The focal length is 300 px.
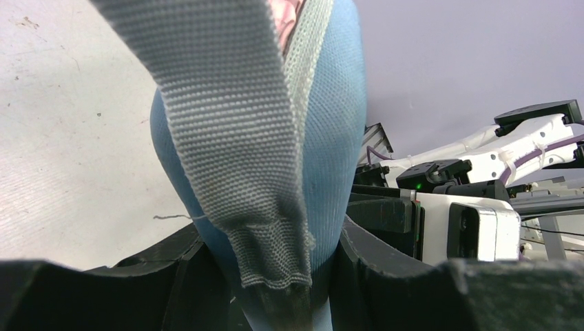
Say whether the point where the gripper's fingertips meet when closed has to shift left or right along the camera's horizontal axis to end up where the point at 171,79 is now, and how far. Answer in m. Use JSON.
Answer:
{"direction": "left", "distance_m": 0.016}

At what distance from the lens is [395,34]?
69.6cm

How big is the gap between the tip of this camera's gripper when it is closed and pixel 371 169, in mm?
381

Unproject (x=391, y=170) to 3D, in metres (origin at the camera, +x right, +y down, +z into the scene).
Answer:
(0.169, 0.002, 0.497)

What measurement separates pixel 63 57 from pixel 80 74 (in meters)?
0.025

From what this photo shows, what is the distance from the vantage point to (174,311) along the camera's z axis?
0.220ft

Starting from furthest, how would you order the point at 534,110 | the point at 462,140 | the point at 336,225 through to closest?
the point at 462,140, the point at 534,110, the point at 336,225

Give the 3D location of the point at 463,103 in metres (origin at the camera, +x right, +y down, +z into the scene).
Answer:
(0.398, -0.150, 0.678)

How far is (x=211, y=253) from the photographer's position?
9.3cm

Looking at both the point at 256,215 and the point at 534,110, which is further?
the point at 534,110

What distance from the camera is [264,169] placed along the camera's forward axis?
0.063 metres

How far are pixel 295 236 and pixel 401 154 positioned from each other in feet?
2.718

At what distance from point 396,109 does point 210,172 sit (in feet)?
2.600

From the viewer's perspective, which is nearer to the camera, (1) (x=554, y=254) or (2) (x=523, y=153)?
(2) (x=523, y=153)

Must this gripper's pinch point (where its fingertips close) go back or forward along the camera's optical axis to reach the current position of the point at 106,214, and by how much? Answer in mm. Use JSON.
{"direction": "forward", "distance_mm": 219}

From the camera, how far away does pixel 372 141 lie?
79.7 cm

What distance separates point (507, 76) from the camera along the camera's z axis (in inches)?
23.88

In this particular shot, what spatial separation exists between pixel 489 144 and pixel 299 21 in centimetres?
42.8

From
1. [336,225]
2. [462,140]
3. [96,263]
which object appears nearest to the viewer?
[336,225]

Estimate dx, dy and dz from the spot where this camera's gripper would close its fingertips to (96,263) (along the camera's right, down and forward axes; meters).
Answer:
(-0.226, 0.095, 0.202)

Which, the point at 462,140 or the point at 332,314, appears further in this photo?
the point at 462,140

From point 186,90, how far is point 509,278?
55mm

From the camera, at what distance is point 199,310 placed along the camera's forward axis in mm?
85

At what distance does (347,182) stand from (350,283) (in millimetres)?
26

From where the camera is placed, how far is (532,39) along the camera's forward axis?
1.836 ft

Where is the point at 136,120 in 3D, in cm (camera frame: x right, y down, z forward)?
(-21.6, -6.9, 41.5)

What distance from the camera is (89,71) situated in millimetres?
389
